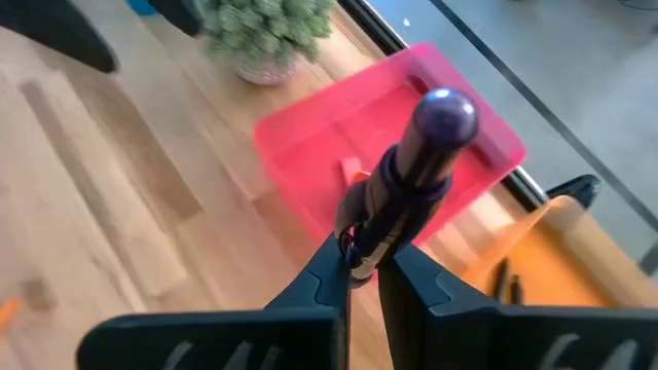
Along the viewing direction, how far away is the purple pen at (411,176)? Round it. 6 cm
distance the purple pen at (411,176) and the point at (548,81)
Round it. 227 cm
which is nearer, the point at (192,131) or the point at (379,224) the point at (379,224)
